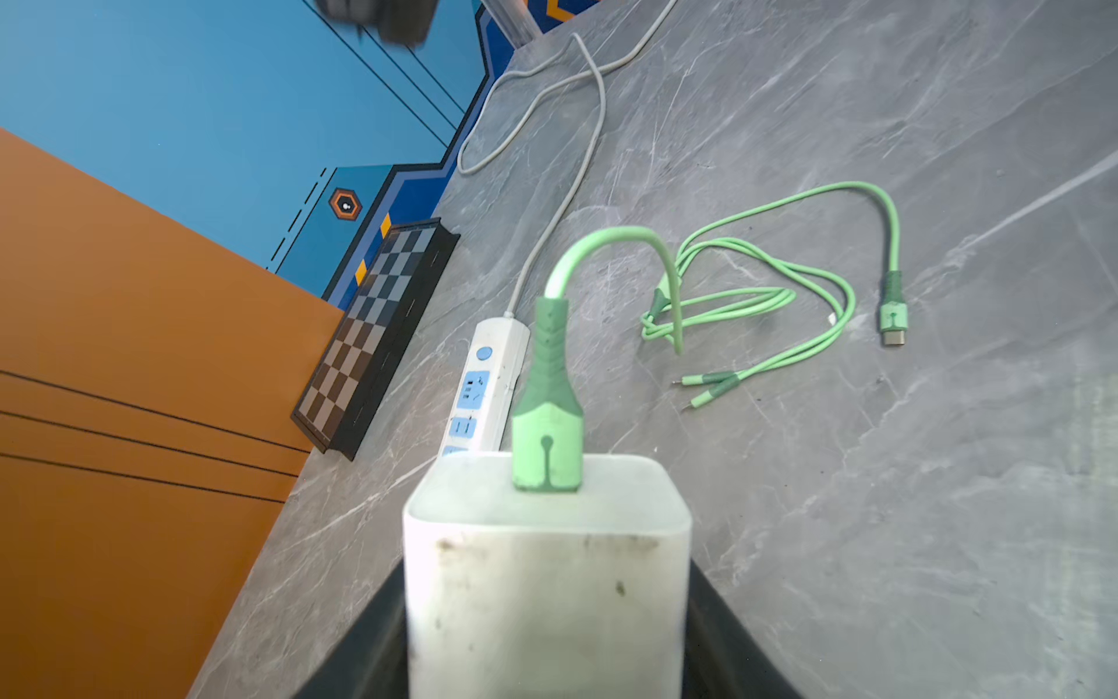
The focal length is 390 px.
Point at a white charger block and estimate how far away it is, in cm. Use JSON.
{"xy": [545, 581], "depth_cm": 6.7}
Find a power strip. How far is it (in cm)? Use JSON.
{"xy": [498, 348], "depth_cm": 35.9}
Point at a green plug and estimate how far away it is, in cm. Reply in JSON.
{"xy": [549, 411], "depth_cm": 7.6}
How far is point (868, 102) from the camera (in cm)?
26.9
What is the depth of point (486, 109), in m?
0.696
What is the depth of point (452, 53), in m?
0.681
